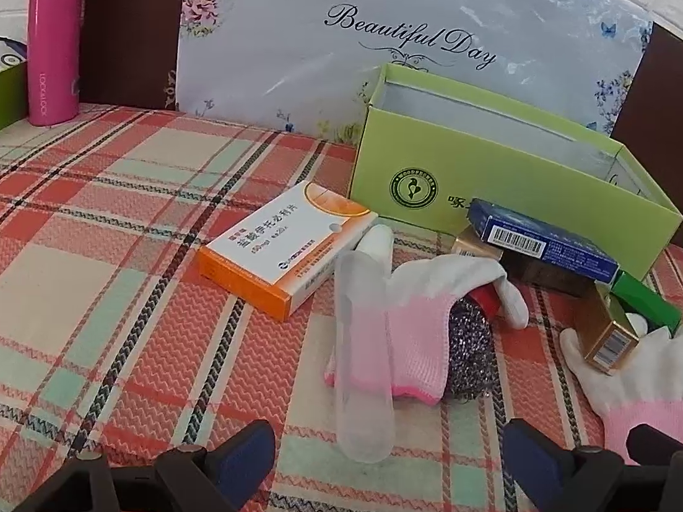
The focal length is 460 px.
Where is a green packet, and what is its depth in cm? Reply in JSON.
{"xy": [645, 303], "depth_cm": 30.8}
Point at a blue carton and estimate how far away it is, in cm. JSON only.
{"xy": [543, 244], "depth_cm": 29.9}
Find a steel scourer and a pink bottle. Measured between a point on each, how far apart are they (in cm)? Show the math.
Steel scourer: pixel (469, 350), depth: about 22.1 cm
Pink bottle: pixel (54, 40), depth: about 31.8 cm
Gap across the image: about 48.9 cm
Depth gap = 31.8 - 22.1 = 9.7 cm
Total distance = sqrt(gap across the image^2 + depth gap^2) = sqrt(48.9^2 + 9.7^2) = 49.9 cm
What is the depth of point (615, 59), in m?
0.387
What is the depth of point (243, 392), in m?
0.215
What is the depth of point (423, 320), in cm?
22.8
